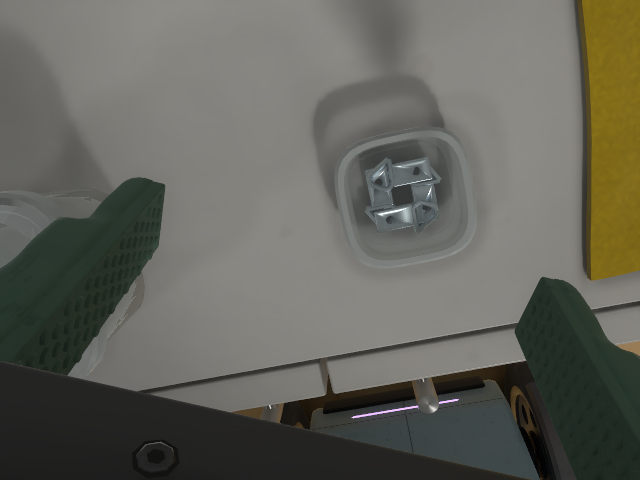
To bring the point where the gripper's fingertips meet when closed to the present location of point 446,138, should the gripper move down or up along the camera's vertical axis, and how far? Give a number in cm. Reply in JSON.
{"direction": "up", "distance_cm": 4.4}

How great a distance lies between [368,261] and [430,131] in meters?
0.055

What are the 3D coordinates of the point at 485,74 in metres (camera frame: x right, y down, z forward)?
(0.067, -0.067, 0.220)

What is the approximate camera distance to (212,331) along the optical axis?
0.821ft

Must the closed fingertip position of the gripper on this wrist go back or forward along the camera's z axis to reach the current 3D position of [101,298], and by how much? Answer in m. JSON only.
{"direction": "back", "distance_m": 0.040}

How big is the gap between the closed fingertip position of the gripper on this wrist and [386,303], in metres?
0.096

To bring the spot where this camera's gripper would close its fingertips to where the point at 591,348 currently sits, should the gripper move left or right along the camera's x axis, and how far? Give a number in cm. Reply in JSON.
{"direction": "right", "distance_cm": 5.3}

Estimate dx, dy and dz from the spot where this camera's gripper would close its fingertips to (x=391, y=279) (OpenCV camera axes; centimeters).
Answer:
(2.4, 1.2, 8.8)

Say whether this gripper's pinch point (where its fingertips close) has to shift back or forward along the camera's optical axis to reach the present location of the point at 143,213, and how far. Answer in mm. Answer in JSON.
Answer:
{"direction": "back", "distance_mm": 22}

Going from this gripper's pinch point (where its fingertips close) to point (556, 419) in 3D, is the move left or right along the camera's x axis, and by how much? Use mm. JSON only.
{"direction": "right", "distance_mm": 47}

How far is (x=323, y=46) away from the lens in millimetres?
221

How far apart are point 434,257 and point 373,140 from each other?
0.052 metres

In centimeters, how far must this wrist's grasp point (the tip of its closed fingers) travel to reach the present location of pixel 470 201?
7.8

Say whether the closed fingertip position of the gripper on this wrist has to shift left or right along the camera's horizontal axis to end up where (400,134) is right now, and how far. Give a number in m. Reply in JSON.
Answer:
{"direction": "right", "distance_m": 0.023}

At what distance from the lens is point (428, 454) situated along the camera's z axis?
33.37 inches

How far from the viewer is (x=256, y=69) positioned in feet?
0.737

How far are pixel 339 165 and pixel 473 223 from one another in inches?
2.23

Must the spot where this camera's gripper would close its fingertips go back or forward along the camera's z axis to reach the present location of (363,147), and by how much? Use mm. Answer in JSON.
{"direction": "forward", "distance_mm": 54}

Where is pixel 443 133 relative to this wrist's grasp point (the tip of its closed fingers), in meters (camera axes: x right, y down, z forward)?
(0.039, -0.046, 0.052)

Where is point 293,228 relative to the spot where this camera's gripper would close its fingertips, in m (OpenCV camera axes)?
(-0.019, -0.011, 0.085)
